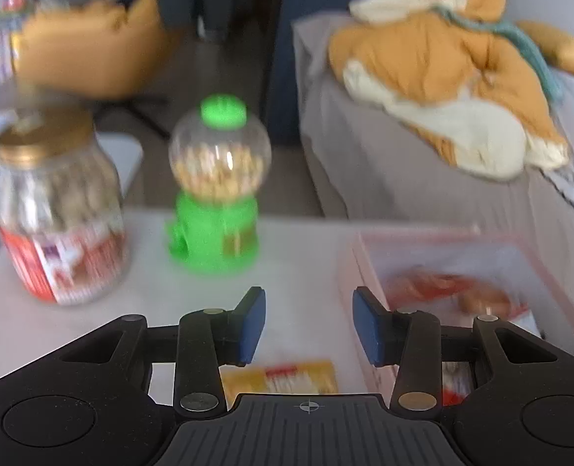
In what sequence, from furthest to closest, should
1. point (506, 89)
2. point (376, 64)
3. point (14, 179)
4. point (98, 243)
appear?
point (376, 64), point (506, 89), point (98, 243), point (14, 179)

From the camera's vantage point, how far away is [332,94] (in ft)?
3.593

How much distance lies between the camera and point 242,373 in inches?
9.65

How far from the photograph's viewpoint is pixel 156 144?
155.2cm

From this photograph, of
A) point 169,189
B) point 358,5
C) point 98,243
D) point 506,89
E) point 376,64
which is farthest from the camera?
point 169,189

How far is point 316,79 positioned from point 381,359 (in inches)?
49.18

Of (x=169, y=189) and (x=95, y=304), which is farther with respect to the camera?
(x=169, y=189)

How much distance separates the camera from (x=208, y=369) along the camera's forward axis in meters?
0.073

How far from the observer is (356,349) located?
0.293 m

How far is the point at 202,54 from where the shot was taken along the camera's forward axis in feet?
9.092

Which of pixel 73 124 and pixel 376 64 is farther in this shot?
pixel 376 64

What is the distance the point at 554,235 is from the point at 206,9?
1.238 m

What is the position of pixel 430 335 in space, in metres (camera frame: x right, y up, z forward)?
(0.036, -0.027, 0.087)

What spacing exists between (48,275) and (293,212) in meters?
1.090

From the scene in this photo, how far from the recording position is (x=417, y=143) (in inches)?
32.14

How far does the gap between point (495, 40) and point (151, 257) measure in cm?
111.5

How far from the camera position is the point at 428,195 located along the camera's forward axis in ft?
2.195

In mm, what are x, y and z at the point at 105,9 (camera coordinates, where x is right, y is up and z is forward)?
(-730, 852, 1129)

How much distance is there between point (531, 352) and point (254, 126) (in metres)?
0.266

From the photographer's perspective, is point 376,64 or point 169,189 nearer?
point 376,64

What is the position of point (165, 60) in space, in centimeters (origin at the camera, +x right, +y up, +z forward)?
(-51.6, 70.5, 136.3)

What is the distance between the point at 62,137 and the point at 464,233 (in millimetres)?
358

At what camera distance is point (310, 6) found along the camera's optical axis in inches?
49.58
